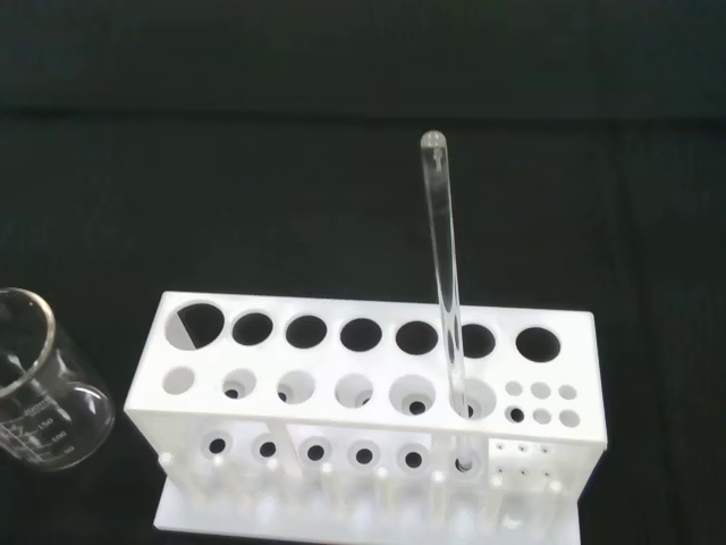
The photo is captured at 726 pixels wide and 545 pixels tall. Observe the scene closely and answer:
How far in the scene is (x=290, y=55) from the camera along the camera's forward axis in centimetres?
64.2

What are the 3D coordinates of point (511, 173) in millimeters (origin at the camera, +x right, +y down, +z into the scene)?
(112, -77, 535)

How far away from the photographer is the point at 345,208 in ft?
1.718

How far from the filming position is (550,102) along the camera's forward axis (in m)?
0.581

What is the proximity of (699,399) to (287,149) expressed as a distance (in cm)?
35.0

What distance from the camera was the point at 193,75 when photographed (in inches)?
24.90

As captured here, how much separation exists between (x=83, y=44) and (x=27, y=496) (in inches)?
17.53

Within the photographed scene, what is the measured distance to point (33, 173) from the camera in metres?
0.567

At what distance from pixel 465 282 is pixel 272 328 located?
164mm

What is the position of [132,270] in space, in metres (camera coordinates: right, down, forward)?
(-0.168, -0.002, 0.499)

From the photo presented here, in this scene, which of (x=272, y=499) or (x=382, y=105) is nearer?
(x=272, y=499)

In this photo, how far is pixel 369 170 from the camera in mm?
546

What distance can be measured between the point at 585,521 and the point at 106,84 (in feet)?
1.742

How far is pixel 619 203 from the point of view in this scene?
1.672 ft

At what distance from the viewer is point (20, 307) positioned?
376mm

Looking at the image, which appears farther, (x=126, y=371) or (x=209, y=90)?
(x=209, y=90)

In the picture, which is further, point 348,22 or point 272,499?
point 348,22
